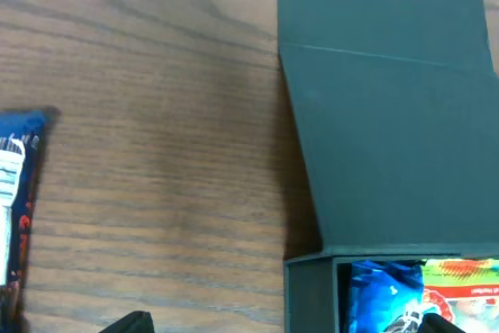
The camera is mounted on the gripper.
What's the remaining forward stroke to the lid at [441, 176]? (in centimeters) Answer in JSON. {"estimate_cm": 13.6}
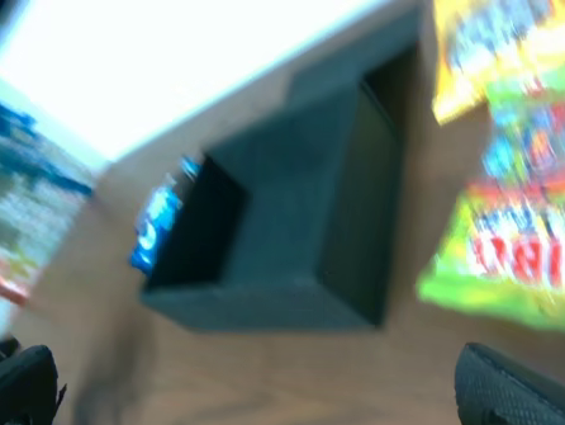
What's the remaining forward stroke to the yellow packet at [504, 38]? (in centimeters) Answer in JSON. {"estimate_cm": 27.5}
